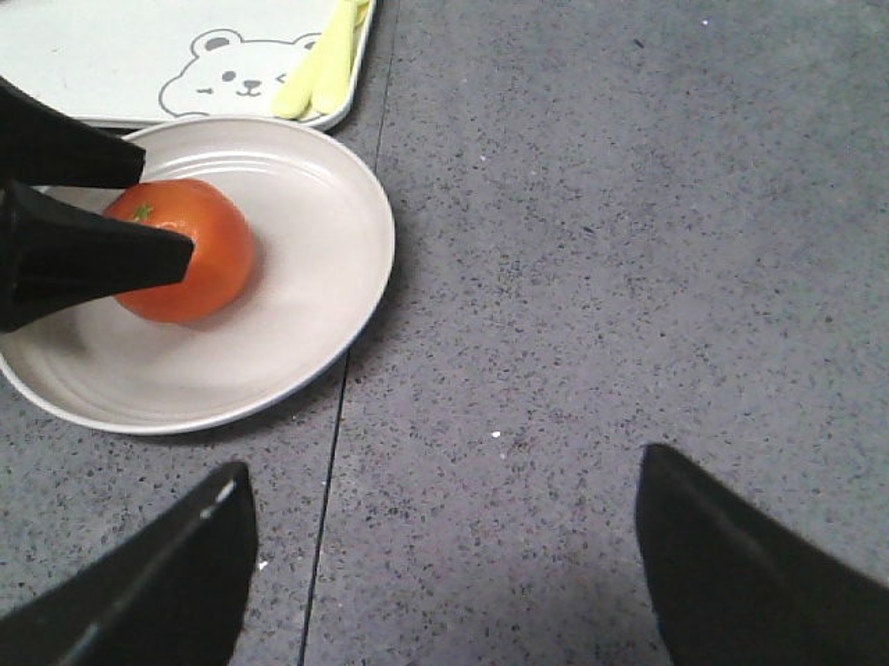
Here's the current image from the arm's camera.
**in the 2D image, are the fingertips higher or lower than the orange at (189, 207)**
lower

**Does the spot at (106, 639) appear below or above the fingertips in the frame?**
below

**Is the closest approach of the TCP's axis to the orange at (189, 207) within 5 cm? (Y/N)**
N

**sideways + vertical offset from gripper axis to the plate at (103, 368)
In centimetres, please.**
16.4 cm to the left / 6.7 cm down

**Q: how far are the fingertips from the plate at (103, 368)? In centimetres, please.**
27.0 cm

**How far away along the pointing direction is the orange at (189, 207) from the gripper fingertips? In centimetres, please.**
21.4 cm

